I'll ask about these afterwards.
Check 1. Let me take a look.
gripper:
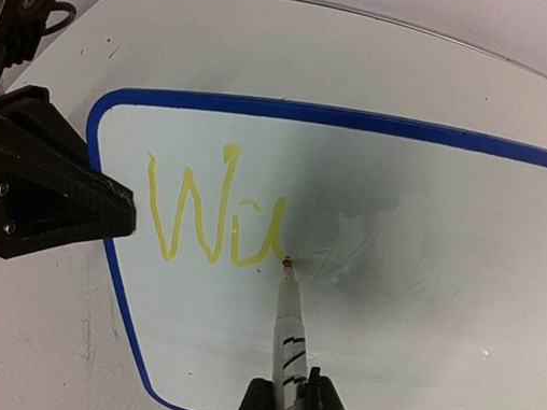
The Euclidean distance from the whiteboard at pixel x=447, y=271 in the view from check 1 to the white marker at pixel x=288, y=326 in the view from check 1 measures 68 mm.
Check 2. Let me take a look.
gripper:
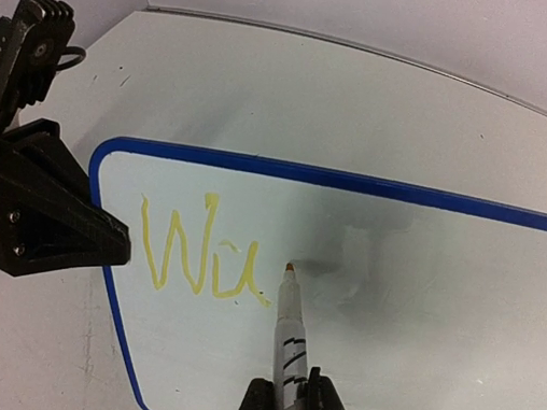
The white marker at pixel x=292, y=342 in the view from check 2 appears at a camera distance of 105 mm.
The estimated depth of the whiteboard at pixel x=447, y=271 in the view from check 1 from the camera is 133 mm.
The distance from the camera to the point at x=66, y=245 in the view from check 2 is 174 mm.
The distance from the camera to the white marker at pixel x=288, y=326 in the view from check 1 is 111 mm.
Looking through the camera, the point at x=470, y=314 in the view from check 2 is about 138 mm away.
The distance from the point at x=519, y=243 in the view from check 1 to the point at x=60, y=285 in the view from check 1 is 345 mm.
